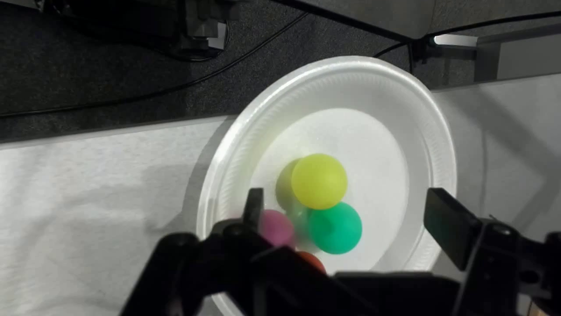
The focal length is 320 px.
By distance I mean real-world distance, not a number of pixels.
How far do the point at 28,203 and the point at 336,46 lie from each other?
109.6 centimetres

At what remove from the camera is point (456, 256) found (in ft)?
0.439

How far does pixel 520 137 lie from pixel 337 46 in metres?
0.869

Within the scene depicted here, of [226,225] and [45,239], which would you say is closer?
[226,225]

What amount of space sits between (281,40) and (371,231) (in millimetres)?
894

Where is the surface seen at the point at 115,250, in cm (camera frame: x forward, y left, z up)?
(20.4, 10.5, -5.8)

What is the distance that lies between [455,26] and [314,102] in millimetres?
1268

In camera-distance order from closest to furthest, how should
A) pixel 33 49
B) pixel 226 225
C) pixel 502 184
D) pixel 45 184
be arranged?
pixel 226 225, pixel 45 184, pixel 502 184, pixel 33 49

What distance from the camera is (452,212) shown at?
5.37 inches

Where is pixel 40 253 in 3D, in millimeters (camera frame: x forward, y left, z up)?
(187, 139, -55)

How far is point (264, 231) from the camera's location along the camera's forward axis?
0.211 m

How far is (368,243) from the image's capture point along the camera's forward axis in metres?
0.281

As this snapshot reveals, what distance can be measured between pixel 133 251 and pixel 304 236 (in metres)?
0.123

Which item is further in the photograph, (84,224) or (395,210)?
(395,210)

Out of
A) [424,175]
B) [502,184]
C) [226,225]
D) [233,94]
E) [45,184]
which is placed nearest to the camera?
[226,225]

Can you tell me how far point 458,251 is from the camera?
0.133 m

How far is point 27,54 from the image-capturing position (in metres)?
0.795

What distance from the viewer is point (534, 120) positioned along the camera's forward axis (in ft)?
1.168

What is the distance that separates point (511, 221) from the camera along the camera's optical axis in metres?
0.371

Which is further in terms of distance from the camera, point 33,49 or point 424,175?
point 33,49

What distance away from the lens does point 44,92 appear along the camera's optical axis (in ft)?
2.686

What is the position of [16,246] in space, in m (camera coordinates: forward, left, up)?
(0.181, 0.149, -0.050)

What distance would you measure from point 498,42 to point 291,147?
1.158 metres
